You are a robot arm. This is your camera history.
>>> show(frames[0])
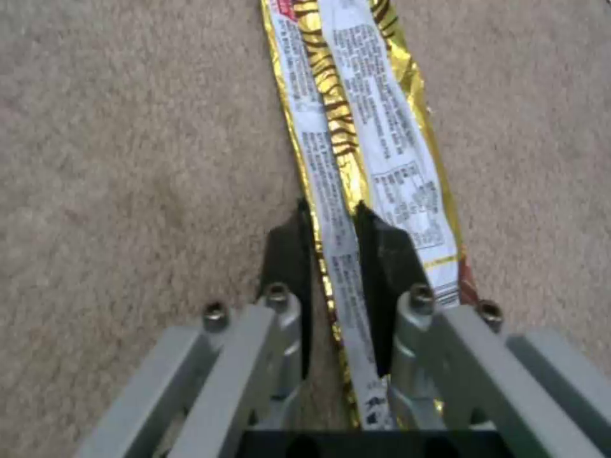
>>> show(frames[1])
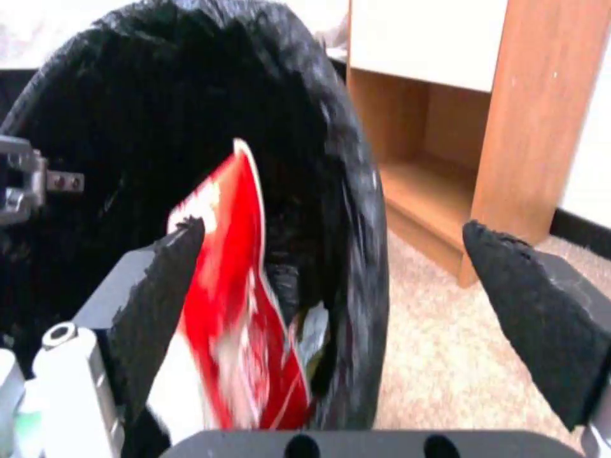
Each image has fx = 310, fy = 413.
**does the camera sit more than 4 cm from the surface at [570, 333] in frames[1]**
yes

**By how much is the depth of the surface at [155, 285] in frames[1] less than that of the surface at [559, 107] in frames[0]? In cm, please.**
8.8 cm

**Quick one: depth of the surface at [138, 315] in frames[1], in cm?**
8.0 cm

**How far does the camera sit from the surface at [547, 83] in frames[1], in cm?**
54.0 cm

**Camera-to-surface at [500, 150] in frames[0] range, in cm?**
16.4 cm

